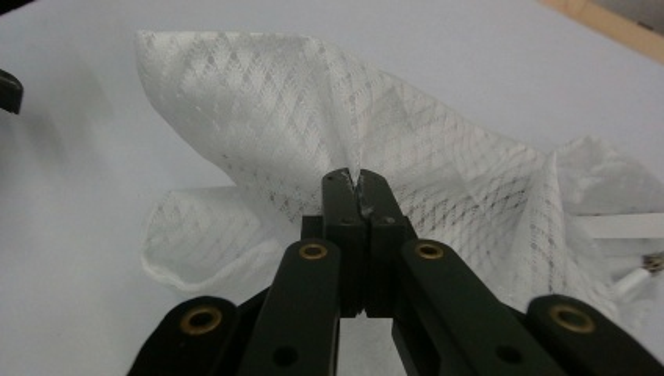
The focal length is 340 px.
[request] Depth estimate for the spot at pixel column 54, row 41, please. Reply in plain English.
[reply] Approximately 0.293 m.
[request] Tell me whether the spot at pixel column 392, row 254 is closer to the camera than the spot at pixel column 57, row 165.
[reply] Yes
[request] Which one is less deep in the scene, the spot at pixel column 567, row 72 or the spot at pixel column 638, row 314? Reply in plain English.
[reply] The spot at pixel column 638, row 314 is closer to the camera.
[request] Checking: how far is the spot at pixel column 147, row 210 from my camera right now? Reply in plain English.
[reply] Close to 0.207 m.
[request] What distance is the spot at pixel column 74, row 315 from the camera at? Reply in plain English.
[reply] I'd estimate 0.181 m.
